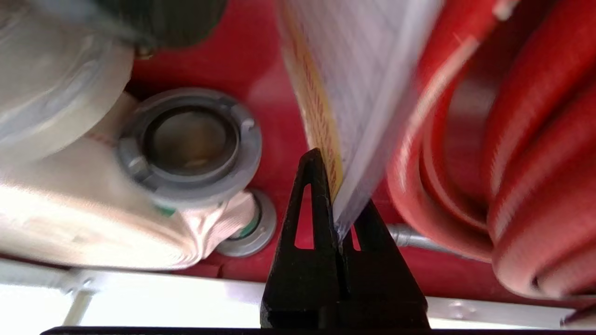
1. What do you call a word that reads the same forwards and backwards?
A palindrome
2. How far apart are the spot at pixel (x=115, y=292) and the spot at pixel (x=146, y=123) in real space, point to point (meters)? Format: JSON
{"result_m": 0.272}
3. How far would I have to move to get from the spot at pixel (x=93, y=36) to the spot at pixel (x=244, y=44) in a straight line (meters)? Format: JSON
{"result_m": 0.113}
4. Could you work out the distance between the spot at pixel (x=116, y=284) and the point near (x=512, y=163) (meters)? Format: JSON
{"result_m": 0.446}
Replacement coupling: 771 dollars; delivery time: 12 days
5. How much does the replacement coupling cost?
771 dollars
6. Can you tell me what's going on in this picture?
A black gripper holds a thin, pale, blurry item over a red surface, with coiled red hose on one side and pale rolled material with a grey ring-shaped fitting on the other.
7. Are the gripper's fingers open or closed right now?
They are closed around a thin item.
8. Would the point near (x=512, y=163) be more than 0.07 m from the camera in this shot? Format: JSON
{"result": true}
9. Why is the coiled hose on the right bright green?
It's actually red, not green.
